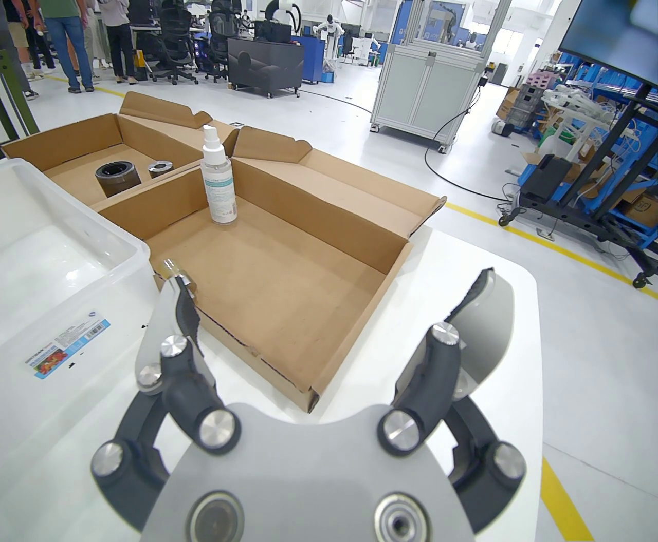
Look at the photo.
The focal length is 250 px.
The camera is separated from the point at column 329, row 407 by 0.232 metres.
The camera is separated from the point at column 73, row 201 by 0.249 metres.
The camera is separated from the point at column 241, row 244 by 0.366 metres.
